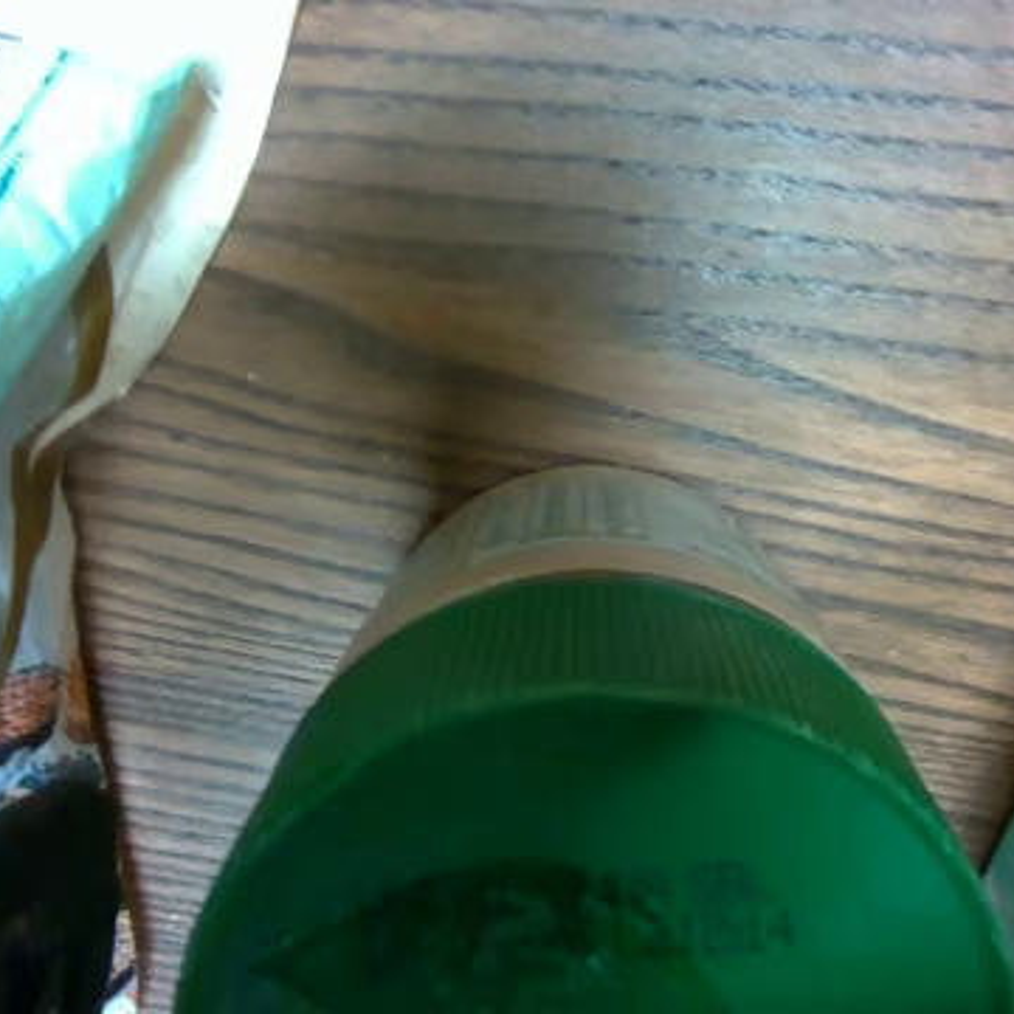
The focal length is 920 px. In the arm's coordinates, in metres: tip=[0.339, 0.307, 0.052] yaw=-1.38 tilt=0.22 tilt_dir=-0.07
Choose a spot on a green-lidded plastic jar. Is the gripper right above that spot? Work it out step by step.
Green-lidded plastic jar: pixel (598, 815)
Where the gripper would land: (580, 639)
Gap right in the image ≈ -0.001 m
Gap up in the image ≈ 0.021 m (measured parallel to the ground, though from here the point appears below the landing spot)
Image right, in the arm's axes = (cos(yaw), sin(yaw)) = (cos(-1.38), sin(-1.38)) = (0.190, -0.982)
Image up, in the arm's axes = (-sin(yaw), cos(yaw)) = (0.982, 0.190)
Move = gap right × image right + gap up × image up = -0.001 × (0.190, -0.982) + 0.021 × (0.982, 0.190) = (0.020, 0.005) m
Goal = tip + move = (0.339, 0.307) + (0.020, 0.005) = (0.359, 0.312) m
Distance to move = √(0.020² + 0.005²) = 0.021 m
Lined up (within 0.02 m)? 0.021 ≥ 0.02, so no
